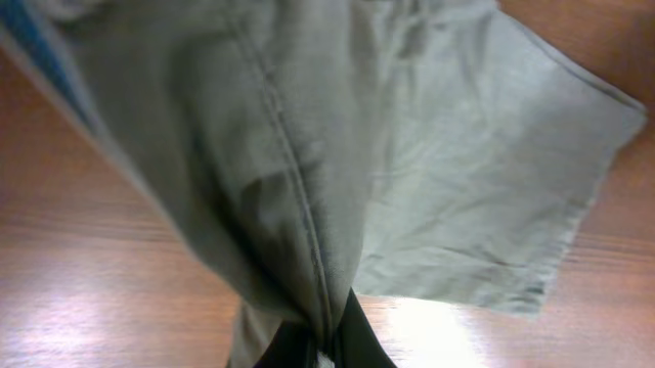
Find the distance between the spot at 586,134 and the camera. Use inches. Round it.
14
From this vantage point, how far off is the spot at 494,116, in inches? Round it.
13
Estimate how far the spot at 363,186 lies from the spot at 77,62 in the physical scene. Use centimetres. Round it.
26
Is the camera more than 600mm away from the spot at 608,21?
nope
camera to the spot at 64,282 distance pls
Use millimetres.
306
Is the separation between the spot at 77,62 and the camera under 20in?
yep
